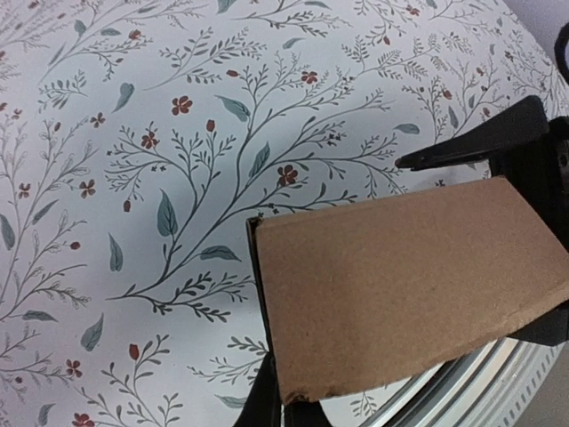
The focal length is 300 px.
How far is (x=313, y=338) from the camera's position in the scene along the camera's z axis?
7.2 centimetres

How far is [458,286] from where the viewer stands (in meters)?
0.079

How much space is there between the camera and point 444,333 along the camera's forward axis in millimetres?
70

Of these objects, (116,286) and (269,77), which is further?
(269,77)

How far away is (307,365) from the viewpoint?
6.7 centimetres

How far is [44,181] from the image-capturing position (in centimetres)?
18.4

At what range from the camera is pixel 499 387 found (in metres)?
0.208

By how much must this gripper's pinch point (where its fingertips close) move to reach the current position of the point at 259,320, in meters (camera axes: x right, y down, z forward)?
(-0.015, 0.022, 0.100)

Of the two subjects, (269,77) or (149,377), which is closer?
(149,377)

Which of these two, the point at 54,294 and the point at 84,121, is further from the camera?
the point at 84,121

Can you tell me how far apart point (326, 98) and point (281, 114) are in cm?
4.1

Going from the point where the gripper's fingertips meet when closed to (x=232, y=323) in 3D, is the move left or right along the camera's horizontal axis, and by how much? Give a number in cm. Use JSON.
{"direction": "left", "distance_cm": 3.3}

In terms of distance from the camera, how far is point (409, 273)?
8.4cm

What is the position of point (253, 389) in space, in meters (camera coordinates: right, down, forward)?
(-0.007, 0.047, 0.070)

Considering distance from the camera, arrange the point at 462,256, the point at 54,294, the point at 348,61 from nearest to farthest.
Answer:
the point at 462,256, the point at 54,294, the point at 348,61

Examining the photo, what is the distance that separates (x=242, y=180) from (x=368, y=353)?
0.522 feet

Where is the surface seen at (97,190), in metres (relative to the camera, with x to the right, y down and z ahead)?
(-0.133, -0.013, 0.190)

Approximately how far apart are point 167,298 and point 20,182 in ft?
0.510

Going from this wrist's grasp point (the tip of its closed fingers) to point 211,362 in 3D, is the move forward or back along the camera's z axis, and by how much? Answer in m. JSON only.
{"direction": "forward", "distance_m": 0.089}

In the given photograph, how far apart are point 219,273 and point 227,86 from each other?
140mm

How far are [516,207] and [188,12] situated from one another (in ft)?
0.938

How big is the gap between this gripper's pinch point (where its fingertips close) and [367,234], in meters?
0.052

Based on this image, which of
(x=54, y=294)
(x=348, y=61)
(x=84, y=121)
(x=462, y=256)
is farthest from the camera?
(x=348, y=61)

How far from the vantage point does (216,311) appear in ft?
0.621

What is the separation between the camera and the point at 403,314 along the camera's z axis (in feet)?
0.245

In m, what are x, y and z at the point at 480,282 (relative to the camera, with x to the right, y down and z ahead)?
(0.062, 0.023, 0.079)

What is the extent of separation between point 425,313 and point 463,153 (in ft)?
0.268
